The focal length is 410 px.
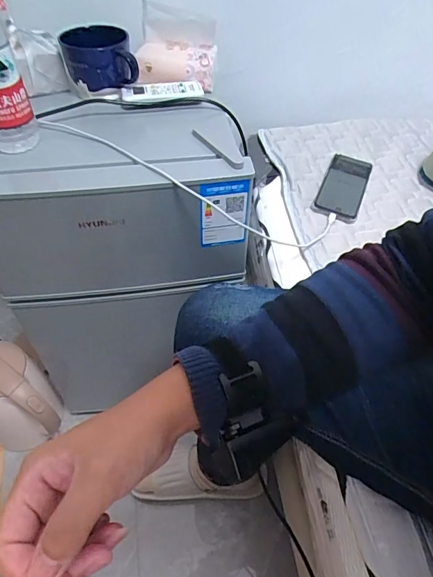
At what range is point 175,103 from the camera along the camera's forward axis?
0.651m

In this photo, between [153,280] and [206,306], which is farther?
[153,280]

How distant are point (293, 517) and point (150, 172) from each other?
54.8 centimetres

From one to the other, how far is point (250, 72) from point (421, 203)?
46.7cm

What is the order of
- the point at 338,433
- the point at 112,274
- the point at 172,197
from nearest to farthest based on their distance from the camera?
the point at 338,433
the point at 172,197
the point at 112,274

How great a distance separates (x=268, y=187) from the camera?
0.766 metres

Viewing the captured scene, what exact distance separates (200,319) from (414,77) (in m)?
0.994

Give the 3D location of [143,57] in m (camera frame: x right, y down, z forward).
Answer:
(-0.119, -0.381, 0.682)

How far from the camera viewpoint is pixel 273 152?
0.816m

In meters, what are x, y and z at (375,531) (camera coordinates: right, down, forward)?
(0.162, 0.249, 0.424)

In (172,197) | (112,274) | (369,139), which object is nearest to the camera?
(172,197)

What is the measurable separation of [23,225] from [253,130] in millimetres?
700

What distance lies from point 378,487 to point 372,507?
0.070 ft

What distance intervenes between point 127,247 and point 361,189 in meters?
0.438

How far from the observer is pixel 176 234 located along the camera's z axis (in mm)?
594

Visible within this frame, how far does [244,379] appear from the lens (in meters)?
0.324

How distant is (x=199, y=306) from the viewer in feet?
1.524

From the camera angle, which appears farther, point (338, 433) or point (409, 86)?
point (409, 86)

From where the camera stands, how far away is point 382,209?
2.385ft

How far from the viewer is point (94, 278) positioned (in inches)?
25.00

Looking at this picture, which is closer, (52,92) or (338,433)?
(338,433)

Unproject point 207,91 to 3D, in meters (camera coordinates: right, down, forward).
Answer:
(-0.015, -0.333, 0.699)

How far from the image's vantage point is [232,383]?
1.052ft
